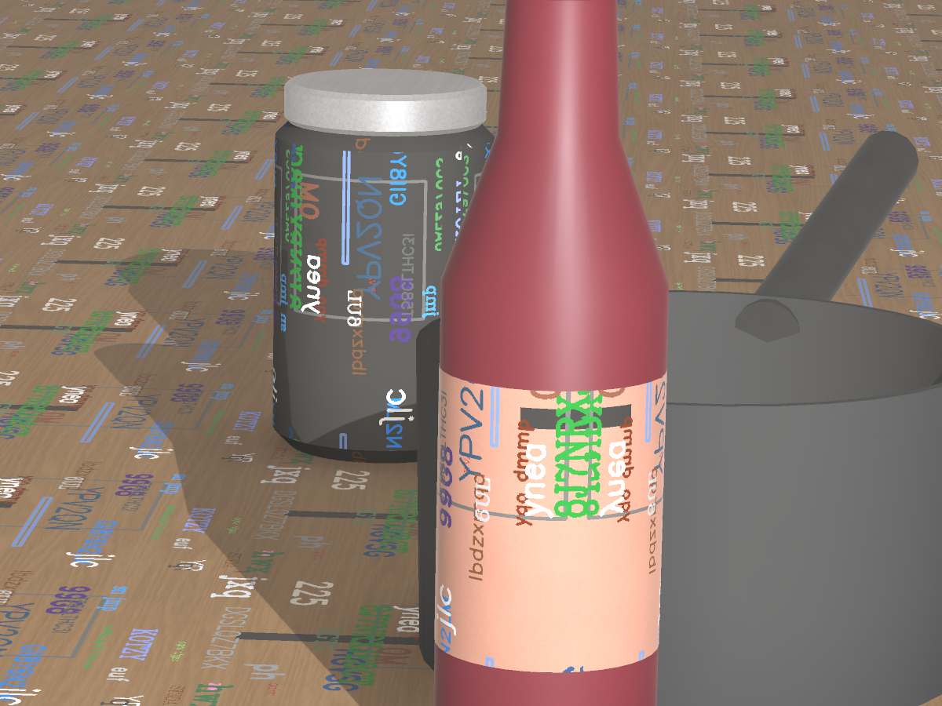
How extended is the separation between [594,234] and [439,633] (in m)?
0.117

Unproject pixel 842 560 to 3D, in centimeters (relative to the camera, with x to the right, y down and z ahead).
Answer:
(10.5, 5.9, 107.9)

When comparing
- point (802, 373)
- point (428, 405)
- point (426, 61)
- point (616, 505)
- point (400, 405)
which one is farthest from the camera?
point (426, 61)

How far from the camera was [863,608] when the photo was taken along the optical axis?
108.6 centimetres

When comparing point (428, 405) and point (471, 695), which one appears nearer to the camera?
point (471, 695)

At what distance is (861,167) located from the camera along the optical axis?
133.2 cm

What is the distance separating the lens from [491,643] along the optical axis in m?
1.000

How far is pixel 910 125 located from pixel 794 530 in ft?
3.950

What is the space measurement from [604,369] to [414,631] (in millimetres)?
216

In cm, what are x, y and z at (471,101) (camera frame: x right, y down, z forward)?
(0.0, -9.1, 138.0)

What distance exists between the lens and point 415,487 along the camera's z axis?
1358 millimetres

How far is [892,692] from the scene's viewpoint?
1.100 meters

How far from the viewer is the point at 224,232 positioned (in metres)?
1.855

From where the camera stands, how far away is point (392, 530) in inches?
51.09

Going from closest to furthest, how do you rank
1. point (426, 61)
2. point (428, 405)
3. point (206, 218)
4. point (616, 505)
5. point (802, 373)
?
point (616, 505), point (428, 405), point (802, 373), point (206, 218), point (426, 61)

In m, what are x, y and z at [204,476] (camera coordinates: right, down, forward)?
(-0.095, 0.044, 1.368)

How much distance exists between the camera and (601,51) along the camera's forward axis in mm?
983

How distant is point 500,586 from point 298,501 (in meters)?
0.346

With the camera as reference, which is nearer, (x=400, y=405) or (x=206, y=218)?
(x=400, y=405)

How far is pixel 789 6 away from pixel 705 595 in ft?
5.888

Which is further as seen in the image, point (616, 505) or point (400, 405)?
point (400, 405)

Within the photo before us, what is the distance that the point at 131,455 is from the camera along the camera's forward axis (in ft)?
4.586

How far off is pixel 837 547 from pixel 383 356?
334mm
